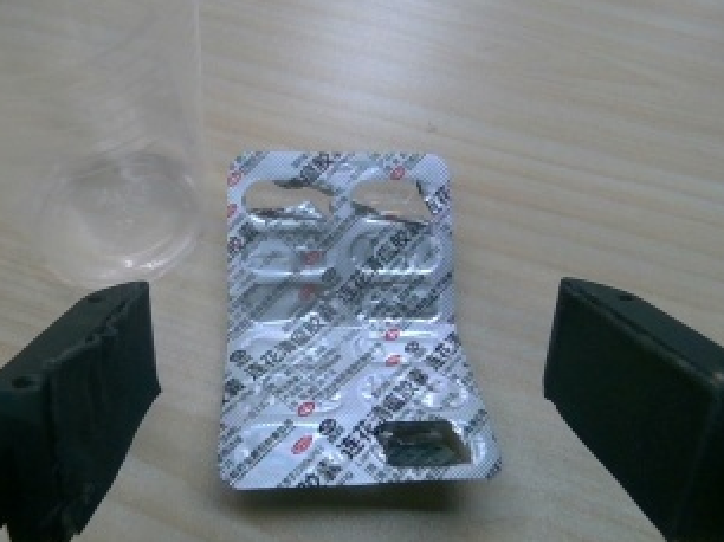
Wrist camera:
[request] What depth would a depth sensor at the camera report for the silver blister pack?
A. 0.076 m
B. 0.047 m
C. 0.122 m
D. 0.029 m
[reply] C
[request] I'm about to grab the silver blister pack. How wide is it?
A. 0.055 m
B. 0.182 m
C. 0.100 m
[reply] A
